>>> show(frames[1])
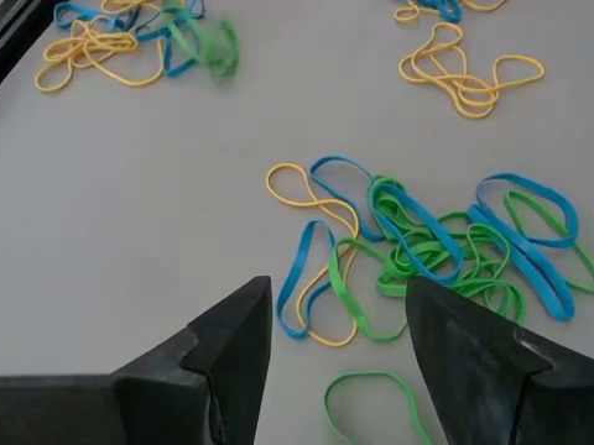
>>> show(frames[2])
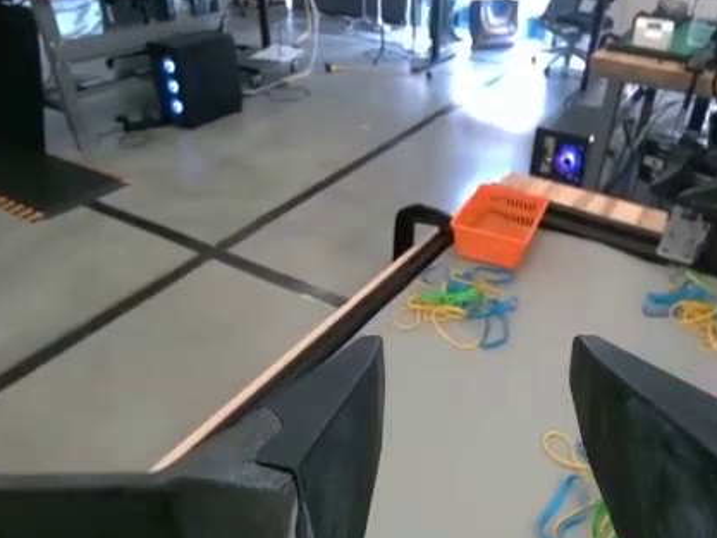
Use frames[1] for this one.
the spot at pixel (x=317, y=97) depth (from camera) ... 32.2 centimeters
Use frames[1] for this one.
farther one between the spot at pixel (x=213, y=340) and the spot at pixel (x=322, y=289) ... the spot at pixel (x=322, y=289)
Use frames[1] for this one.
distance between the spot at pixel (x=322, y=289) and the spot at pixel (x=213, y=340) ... 17.5 centimeters
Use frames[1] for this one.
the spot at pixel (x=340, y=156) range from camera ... 29.1 centimeters
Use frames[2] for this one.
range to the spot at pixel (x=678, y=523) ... 6.5 centimeters
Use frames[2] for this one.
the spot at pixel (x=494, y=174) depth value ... 287.6 centimeters
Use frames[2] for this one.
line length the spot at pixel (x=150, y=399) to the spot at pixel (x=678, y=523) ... 175.5 centimeters
